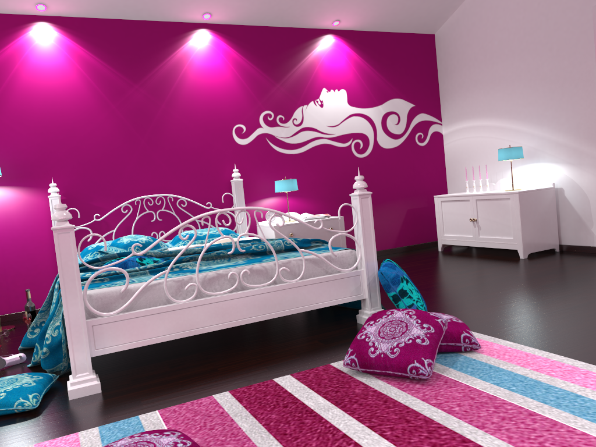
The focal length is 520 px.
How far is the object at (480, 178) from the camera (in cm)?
540.8
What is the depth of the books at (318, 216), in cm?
509.7
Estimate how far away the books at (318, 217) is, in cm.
510.5
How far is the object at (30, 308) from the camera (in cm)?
379.6
